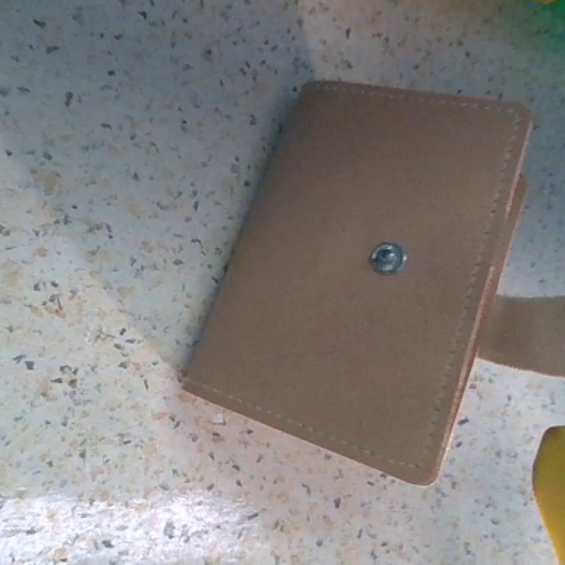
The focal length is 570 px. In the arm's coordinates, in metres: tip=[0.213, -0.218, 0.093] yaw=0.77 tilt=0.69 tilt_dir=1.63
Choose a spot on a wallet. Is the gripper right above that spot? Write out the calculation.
Wallet: at (360, 278)
Where the gripper would land: (115, 372)
Offset right in the image ~ 0.058 m
Offset up in the image ~ 0.027 m
Image right, in the arm's axes = (cos(yaw), sin(yaw)) = (cos(0.77), sin(0.77)) = (0.718, 0.696)
Image up, in the arm's axes = (-sin(yaw), cos(yaw)) = (-0.696, 0.718)
Move = offset right * image right + offset up * image up = 0.058 * (0.718, 0.696) + 0.027 * (-0.696, 0.718) = (0.023, 0.060) m
Target = tip + move = (0.213, -0.218) + (0.023, 0.060) = (0.236, -0.158) m
Length of the move = sqrt(0.023**2 + 0.060**2) = 0.064 m
Lined up (within 0.02 m)? 0.064 >= 0.02, so no
